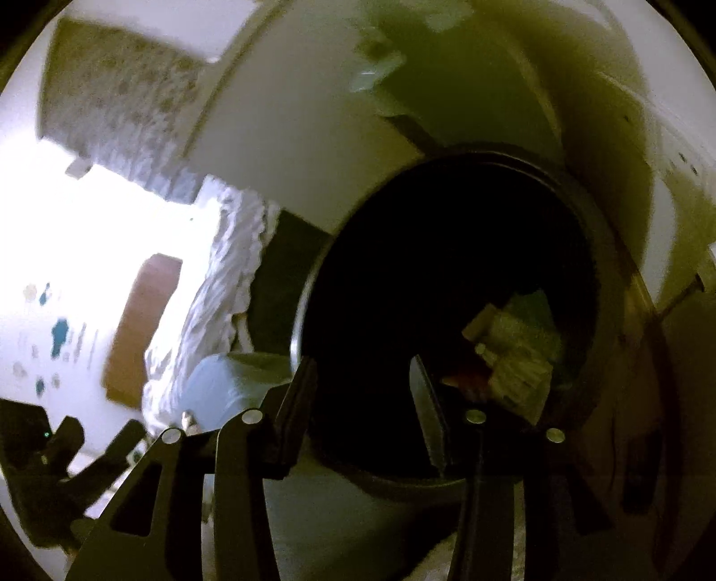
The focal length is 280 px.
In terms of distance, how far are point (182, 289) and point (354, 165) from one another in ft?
6.935

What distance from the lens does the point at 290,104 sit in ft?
1.249

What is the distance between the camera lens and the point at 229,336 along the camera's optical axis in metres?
0.699

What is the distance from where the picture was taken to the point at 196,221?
6.923ft

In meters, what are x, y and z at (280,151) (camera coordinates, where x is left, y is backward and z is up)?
(0.151, -0.465, 0.281)

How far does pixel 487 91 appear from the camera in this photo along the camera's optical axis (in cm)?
19.8

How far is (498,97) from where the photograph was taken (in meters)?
0.203

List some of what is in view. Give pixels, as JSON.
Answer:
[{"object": "reddish carton", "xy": [466, 379]}, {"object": "black round bin", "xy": [602, 250]}]

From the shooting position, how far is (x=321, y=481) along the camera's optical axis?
0.158m

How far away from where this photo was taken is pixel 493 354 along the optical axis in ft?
1.202

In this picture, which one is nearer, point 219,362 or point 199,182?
point 219,362

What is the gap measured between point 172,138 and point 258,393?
2085 millimetres

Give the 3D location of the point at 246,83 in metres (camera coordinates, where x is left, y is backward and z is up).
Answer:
(0.189, -0.332, 0.360)

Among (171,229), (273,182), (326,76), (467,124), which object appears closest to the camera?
(467,124)

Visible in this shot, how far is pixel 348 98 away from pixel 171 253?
291.9 centimetres

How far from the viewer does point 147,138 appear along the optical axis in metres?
1.320

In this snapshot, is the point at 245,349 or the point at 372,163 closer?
the point at 372,163

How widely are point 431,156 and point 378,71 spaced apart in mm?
105
